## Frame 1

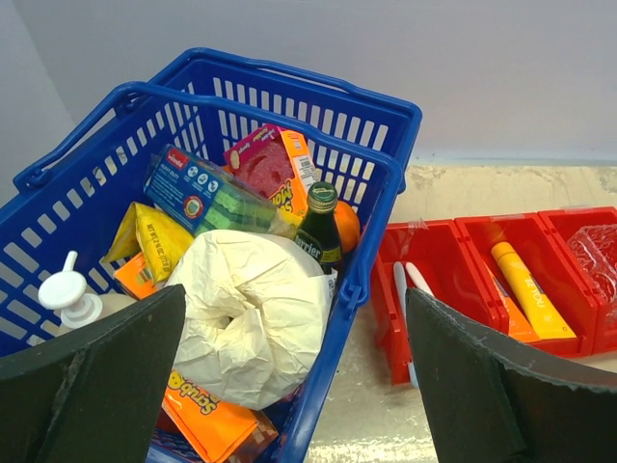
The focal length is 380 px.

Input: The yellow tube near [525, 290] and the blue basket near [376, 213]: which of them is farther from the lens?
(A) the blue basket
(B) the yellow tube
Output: (B) the yellow tube
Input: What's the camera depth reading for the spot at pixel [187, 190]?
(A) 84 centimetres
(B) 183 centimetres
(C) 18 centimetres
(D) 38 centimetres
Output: (D) 38 centimetres
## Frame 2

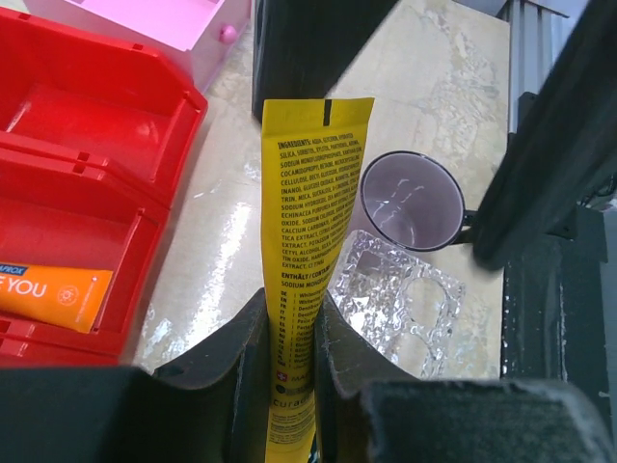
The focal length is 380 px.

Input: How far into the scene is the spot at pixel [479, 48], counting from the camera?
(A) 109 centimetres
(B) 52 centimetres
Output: (B) 52 centimetres
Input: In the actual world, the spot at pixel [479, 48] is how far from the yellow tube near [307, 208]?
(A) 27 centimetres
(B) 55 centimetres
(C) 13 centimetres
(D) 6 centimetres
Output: (B) 55 centimetres
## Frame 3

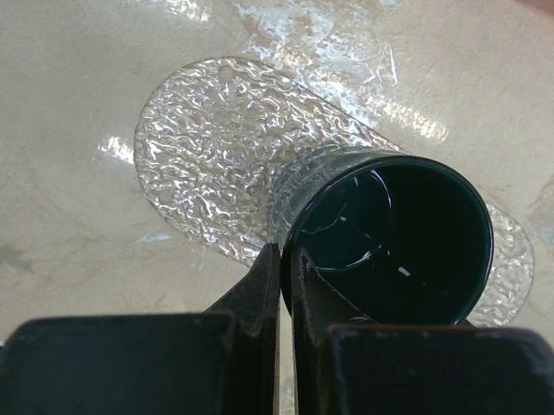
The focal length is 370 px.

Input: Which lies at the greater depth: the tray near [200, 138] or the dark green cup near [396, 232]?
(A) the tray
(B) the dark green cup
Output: (A) the tray
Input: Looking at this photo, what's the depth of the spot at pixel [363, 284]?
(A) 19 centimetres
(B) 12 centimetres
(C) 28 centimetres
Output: (A) 19 centimetres
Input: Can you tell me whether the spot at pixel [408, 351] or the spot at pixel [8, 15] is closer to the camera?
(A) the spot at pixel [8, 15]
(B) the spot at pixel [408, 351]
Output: (B) the spot at pixel [408, 351]
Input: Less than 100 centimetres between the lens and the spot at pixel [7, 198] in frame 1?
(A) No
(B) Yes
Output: (B) Yes
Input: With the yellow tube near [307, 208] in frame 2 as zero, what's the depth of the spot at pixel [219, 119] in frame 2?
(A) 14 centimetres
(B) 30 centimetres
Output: (B) 30 centimetres
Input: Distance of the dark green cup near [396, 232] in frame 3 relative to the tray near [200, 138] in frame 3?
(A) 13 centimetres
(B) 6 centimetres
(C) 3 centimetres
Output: (A) 13 centimetres
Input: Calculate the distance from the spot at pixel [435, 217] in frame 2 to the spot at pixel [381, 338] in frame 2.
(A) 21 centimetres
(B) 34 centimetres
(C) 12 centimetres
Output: (C) 12 centimetres
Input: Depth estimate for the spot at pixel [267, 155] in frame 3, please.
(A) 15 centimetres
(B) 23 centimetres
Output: (B) 23 centimetres
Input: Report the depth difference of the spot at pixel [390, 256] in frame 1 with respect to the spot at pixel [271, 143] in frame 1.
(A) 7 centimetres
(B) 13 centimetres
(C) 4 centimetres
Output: (A) 7 centimetres
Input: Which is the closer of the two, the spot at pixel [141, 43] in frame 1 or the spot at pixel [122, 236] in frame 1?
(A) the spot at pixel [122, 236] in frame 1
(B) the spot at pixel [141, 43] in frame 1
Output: (A) the spot at pixel [122, 236] in frame 1
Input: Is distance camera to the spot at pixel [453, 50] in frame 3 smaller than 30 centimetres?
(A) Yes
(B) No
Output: (A) Yes
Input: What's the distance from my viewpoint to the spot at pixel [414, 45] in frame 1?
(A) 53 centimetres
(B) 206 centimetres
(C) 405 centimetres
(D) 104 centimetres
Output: (A) 53 centimetres
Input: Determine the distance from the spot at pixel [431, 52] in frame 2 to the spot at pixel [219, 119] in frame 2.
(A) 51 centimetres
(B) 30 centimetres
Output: (B) 30 centimetres
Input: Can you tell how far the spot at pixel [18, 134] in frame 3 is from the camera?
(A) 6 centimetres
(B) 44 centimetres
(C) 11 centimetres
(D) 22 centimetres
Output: (D) 22 centimetres
